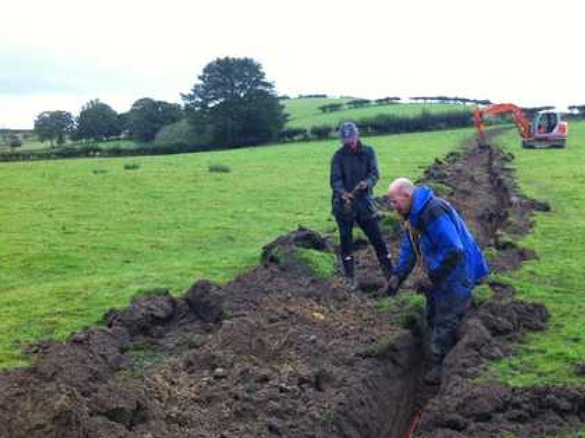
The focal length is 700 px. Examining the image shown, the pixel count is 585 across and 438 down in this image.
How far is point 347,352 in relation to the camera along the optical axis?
27.7ft

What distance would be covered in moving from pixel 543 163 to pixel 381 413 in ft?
90.5

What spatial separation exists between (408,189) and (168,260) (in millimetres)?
8657

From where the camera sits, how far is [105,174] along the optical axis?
32088mm

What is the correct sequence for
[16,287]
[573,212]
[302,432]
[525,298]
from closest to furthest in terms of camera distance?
1. [302,432]
2. [525,298]
3. [16,287]
4. [573,212]

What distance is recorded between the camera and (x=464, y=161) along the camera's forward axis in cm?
3550

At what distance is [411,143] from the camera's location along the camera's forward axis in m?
49.7

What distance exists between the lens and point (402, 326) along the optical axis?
957cm

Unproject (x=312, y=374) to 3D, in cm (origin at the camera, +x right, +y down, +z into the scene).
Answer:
(22, 170, 758)

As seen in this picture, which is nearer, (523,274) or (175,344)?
(175,344)

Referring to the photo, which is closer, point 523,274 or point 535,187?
point 523,274

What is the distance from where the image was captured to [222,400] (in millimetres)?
7005

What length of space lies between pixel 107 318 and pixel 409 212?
4.64m

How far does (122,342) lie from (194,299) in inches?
67.8

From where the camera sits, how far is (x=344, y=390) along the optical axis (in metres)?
7.37

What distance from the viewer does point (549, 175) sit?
27853 millimetres

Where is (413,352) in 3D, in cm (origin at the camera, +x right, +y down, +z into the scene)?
(158, 175, 908)

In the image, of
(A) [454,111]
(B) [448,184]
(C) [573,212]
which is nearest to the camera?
(C) [573,212]

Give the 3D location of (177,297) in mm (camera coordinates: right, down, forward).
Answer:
(-1780, 1217, 10890)

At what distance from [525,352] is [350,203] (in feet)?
12.7

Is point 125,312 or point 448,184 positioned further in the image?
point 448,184

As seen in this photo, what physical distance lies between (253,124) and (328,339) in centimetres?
6301

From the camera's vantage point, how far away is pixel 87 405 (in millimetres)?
6108
